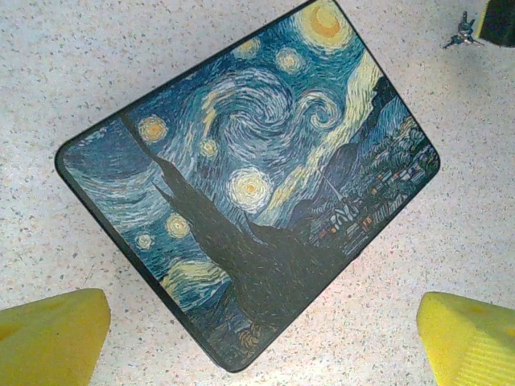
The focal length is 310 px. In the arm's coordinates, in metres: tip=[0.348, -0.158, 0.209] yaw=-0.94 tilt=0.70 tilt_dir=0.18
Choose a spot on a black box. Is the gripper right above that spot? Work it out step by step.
Black box: pixel (249, 193)
Where the gripper would land: (201, 270)
Offset right in the image ≈ 0.031 m
Offset up in the image ≈ 0.051 m
Image right, in the arm's axes = (cos(yaw), sin(yaw)) = (cos(-0.94), sin(-0.94)) = (0.590, -0.808)
Image up, in the arm's axes = (-sin(yaw), cos(yaw)) = (0.808, 0.590)
Move = offset right · image right + offset up · image up = 0.031 · (0.590, -0.808) + 0.051 · (0.808, 0.590) = (0.059, 0.005) m
Goal = tip + move = (0.348, -0.158) + (0.059, 0.005) = (0.407, -0.153) m
Distance to move = √(0.059² + 0.005²) = 0.059 m
Lined up (within 0.02 m)? 0.059 ≥ 0.02, so no
